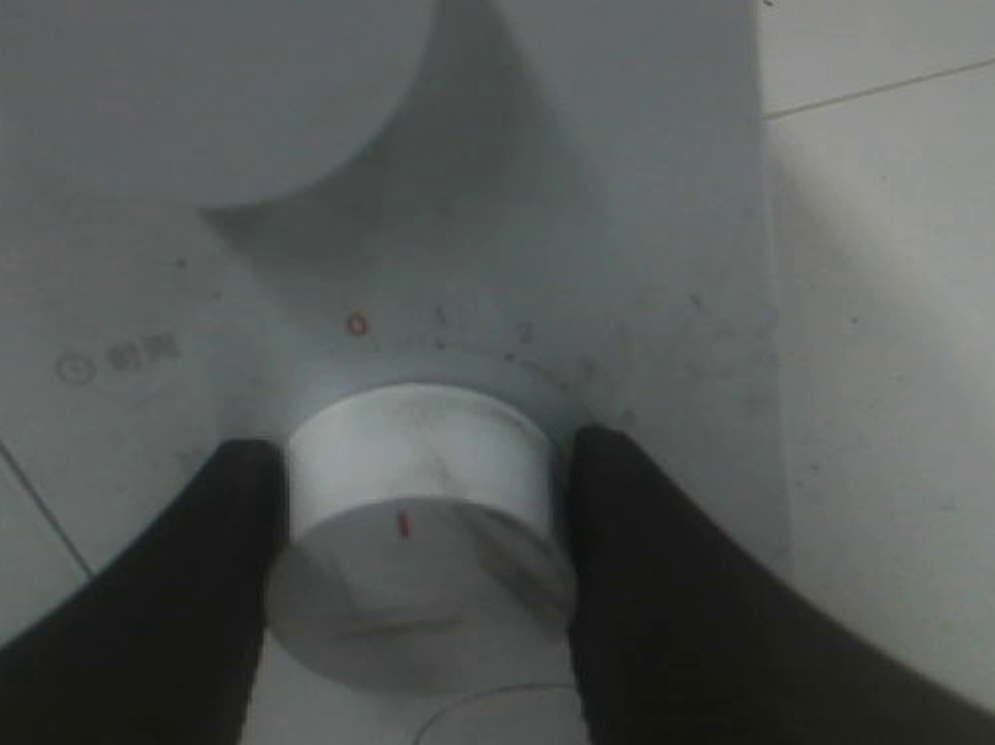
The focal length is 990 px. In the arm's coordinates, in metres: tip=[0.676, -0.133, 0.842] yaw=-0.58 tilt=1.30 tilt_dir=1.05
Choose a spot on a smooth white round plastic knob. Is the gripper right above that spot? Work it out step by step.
Smooth white round plastic knob: pixel (411, 555)
Spot straight below the gripper: (415, 505)
Offset right in the picture ~ 0.000 m
Offset up in the picture ~ -0.012 m
Picture right, in the arm's axes = (cos(yaw), sin(yaw)) = (cos(-0.58), sin(-0.58)) = (0.836, -0.548)
Picture up, in the arm's axes = (-sin(yaw), cos(yaw)) = (0.548, 0.836)
Move = offset right * picture right + offset up * picture up = 0.000 * (0.836, -0.548) + (-0.012) * (0.548, 0.836) = (-0.007, -0.010) m
Target = tip + move = (0.676, -0.133) + (-0.007, -0.010) = (0.669, -0.143) m
Length of the move = sqrt((-0.007)**2 + (-0.010)**2) = 0.012 m
Lined up (within 0.02 m)? 0.012 < 0.02, so yes
